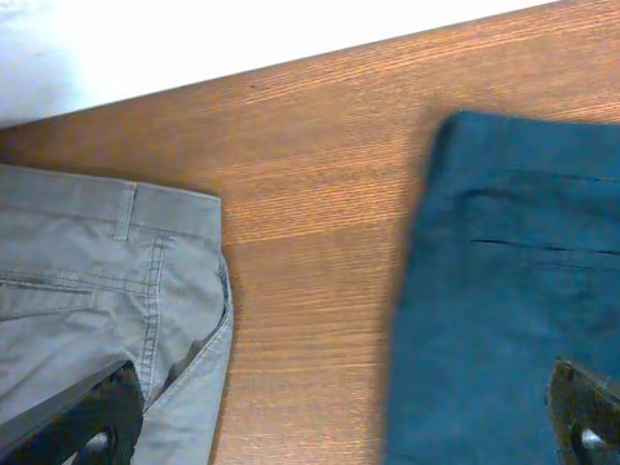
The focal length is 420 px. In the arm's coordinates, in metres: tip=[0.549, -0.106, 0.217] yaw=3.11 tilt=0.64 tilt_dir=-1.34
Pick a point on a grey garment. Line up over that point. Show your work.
Grey garment: at (80, 275)
Going straight down, the gripper lands at: (402, 326)
Offset right in the picture ≈ -0.258 m
Offset up in the picture ≈ 0.036 m
Picture right, in the arm's axes = (cos(yaw), sin(yaw)) = (cos(3.11), sin(3.11)) = (-1.000, 0.032)
Picture up, in the arm's axes = (-sin(yaw), cos(yaw)) = (-0.032, -1.000)
Move = offset right · picture right + offset up · picture up = -0.258 · (-1.000, 0.032) + 0.036 · (-0.032, -1.000) = (0.257, -0.044) m
New position = tip + move = (0.549, -0.106) + (0.257, -0.044) = (0.806, -0.150) m
Length of the move = √(0.257² + (-0.044)²) = 0.261 m
Lined up before the move (within 0.02 m)? 0.261 ≥ 0.02, so no
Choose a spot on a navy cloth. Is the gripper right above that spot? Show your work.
Navy cloth: at (583, 260)
Going straight down, the gripper lands at: (402, 326)
Offset right in the picture ≈ 0.126 m
Offset up in the picture ≈ 0.047 m
Picture right, in the arm's axes = (cos(yaw), sin(yaw)) = (cos(3.11), sin(3.11)) = (-1.000, 0.032)
Picture up, in the arm's axes = (-sin(yaw), cos(yaw)) = (-0.032, -1.000)
Move = offset right · picture right + offset up · picture up = 0.126 · (-1.000, 0.032) + 0.047 · (-0.032, -1.000) = (-0.128, -0.043) m
New position = tip + move = (0.549, -0.106) + (-0.128, -0.043) = (0.421, -0.149) m
Length of the move = √((-0.128)² + (-0.043)²) = 0.135 m
Lined up (within 0.02 m)? 0.135 ≥ 0.02, so no
